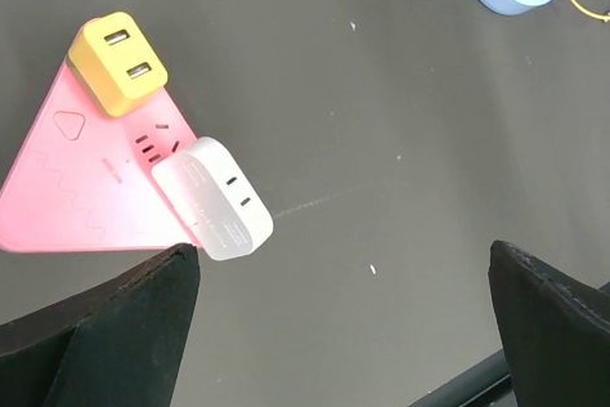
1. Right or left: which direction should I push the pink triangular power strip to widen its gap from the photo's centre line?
left
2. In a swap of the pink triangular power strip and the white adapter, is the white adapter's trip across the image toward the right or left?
left
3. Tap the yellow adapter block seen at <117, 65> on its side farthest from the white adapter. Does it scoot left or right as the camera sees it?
right
